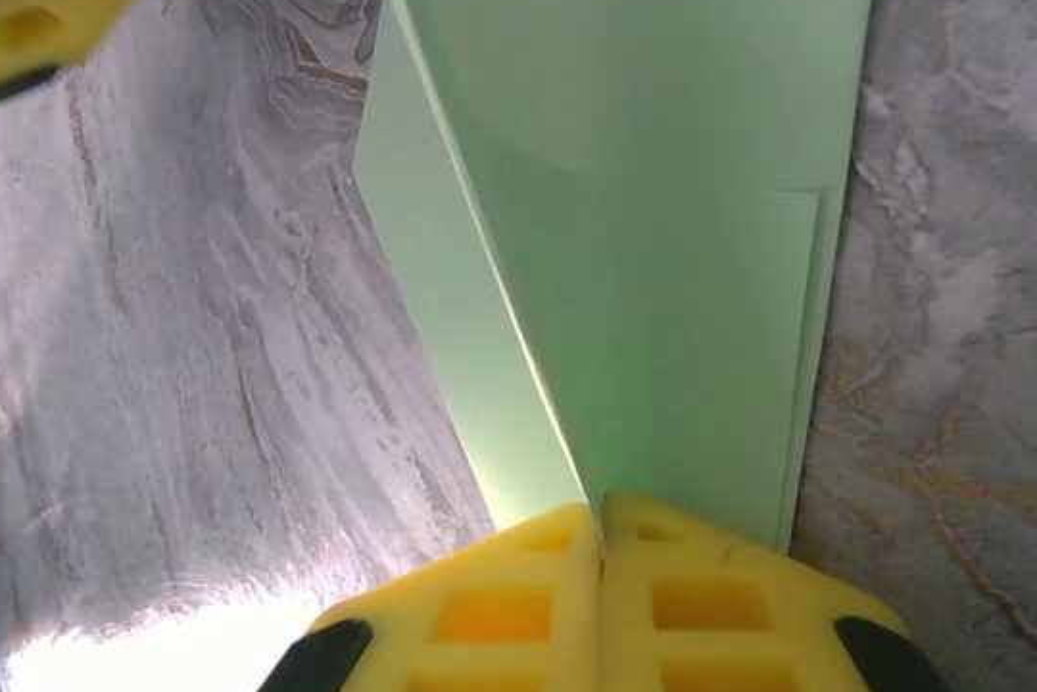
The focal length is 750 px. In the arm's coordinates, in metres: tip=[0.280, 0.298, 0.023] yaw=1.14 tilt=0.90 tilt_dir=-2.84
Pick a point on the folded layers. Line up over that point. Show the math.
Folded layers: at (650, 175)
Going straight down, the gripper lands at: (635, 528)
Error right in the picture ≈ 0.007 m
Error up in the picture ≈ 0.046 m
Picture right, in the arm's axes = (cos(yaw), sin(yaw)) = (cos(1.14), sin(1.14)) = (0.418, 0.909)
Picture up, in the arm's axes = (-sin(yaw), cos(yaw)) = (-0.909, 0.418)
Move = error right × picture right + error up × picture up = 0.007 × (0.418, 0.909) + 0.046 × (-0.909, 0.418) = (-0.039, 0.026) m
Goal = tip + move = (0.280, 0.298) + (-0.039, 0.026) = (0.241, 0.324) m
Length of the move = √((-0.039)² + 0.026²) = 0.047 m
Lined up already (within 0.02 m)? 0.047 ≥ 0.02, so no
